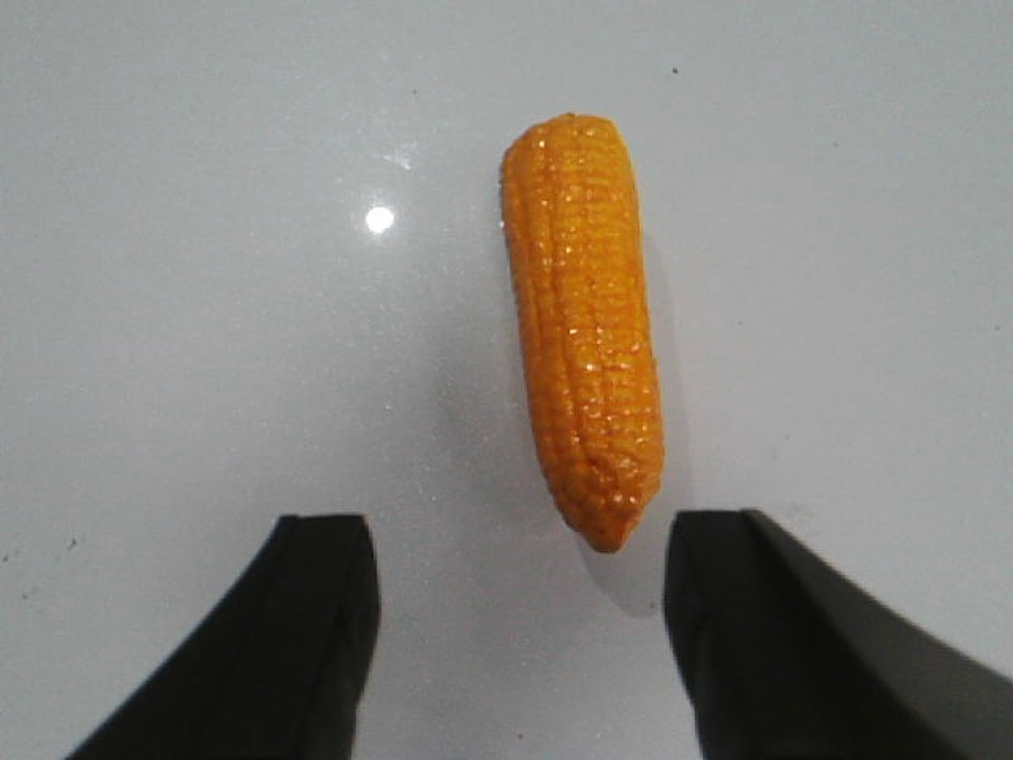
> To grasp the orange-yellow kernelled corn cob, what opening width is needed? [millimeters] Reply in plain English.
In reality, the orange-yellow kernelled corn cob is 37 millimeters wide.
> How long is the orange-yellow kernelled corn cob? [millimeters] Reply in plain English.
Lengthwise, the orange-yellow kernelled corn cob comes in at around 132 millimeters.
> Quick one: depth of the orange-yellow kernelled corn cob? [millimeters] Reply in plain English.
In camera coordinates, the orange-yellow kernelled corn cob has a depth of 218 millimeters.
